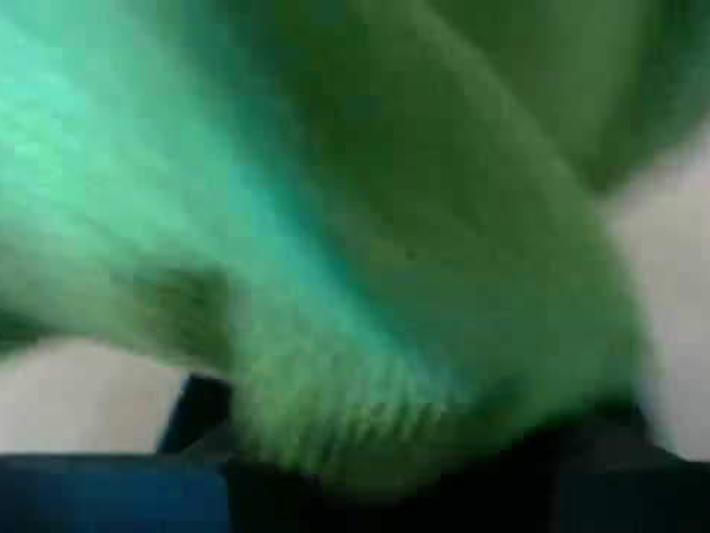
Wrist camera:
lens-to-spot at (x=67, y=433) distance: 5.6 in.
Euclidean the spot at (x=18, y=416)–the spot at (x=67, y=433): 0.8 in.
depth to the spot at (x=18, y=416): 5.9 in.
depth to the spot at (x=641, y=444): 2.4 in.
range the spot at (x=580, y=425) to the spot at (x=641, y=444): 0.3 in.
nearer of the spot at (x=670, y=344) and the spot at (x=670, y=249): The spot at (x=670, y=344).
